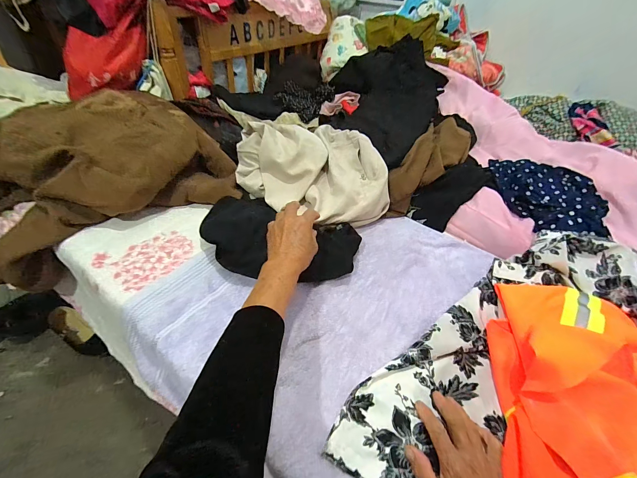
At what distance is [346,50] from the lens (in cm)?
123.9

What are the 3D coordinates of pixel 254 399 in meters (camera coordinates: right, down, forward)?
(-0.063, 0.158, 0.284)

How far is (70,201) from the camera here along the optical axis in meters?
0.552

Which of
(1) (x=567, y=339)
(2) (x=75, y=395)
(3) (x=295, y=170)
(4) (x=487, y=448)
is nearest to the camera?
(4) (x=487, y=448)

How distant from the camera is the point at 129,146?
61.9 centimetres

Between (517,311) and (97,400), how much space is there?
3.640ft

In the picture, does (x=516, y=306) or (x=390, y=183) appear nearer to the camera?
(x=516, y=306)

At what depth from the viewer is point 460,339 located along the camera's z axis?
18.24 inches

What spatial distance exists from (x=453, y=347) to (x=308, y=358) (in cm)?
22.7

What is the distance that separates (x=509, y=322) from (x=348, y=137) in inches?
20.02

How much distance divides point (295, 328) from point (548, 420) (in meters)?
0.358

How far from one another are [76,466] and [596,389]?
3.784ft

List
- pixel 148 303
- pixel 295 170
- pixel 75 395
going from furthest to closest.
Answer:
pixel 75 395 > pixel 295 170 > pixel 148 303

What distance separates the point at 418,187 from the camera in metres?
0.673

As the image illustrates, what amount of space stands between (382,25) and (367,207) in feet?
3.292

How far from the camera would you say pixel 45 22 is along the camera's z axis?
0.932 metres

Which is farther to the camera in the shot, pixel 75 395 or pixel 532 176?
pixel 75 395

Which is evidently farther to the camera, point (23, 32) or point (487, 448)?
point (23, 32)

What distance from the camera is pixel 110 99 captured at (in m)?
0.726

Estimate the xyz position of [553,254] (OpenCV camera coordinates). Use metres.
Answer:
(0.437, 0.030, 0.537)

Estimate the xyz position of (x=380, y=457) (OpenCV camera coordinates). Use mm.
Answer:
(78, 272, 360)

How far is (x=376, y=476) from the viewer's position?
13.67 inches

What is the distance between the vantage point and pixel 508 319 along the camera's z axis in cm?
48.4
